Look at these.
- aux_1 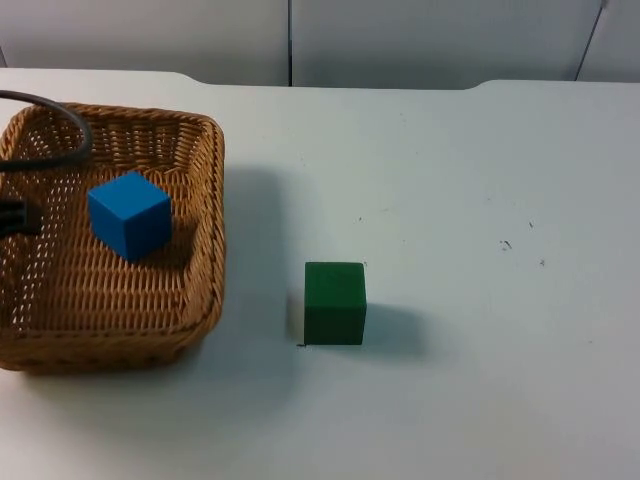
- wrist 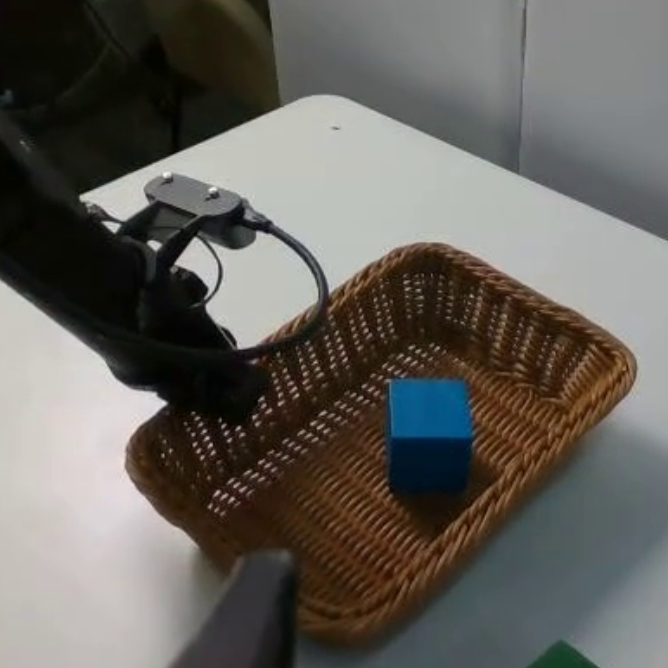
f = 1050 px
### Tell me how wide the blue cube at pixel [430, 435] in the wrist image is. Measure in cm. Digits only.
5.1

